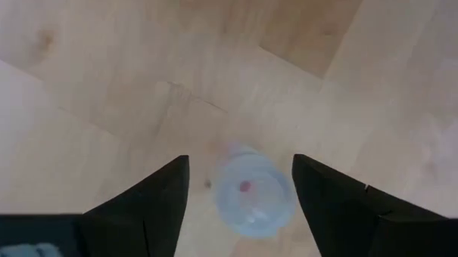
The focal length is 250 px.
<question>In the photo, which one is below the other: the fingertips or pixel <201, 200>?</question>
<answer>pixel <201, 200></answer>
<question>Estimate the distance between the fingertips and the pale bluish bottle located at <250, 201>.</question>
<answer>5.4 cm</answer>
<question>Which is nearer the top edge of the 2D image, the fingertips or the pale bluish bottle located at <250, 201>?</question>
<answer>the fingertips</answer>
